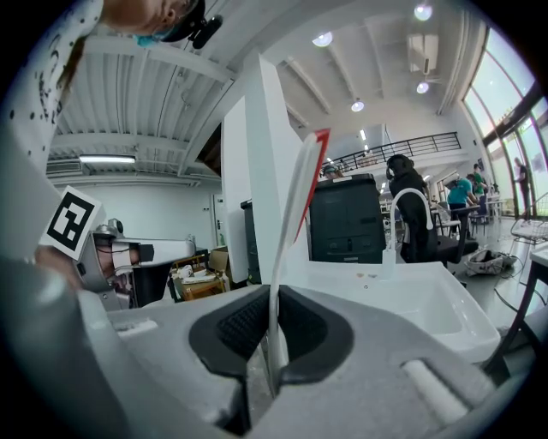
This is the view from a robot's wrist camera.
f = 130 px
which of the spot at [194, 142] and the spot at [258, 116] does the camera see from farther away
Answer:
The spot at [194, 142]
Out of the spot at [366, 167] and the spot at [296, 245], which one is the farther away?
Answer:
The spot at [366, 167]
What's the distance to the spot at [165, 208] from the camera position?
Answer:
Approximately 2.86 m
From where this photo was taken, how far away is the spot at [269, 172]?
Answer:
Approximately 0.64 m
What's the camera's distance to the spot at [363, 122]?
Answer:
Approximately 4.16 m
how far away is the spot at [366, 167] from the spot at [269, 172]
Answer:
Approximately 5.91 m
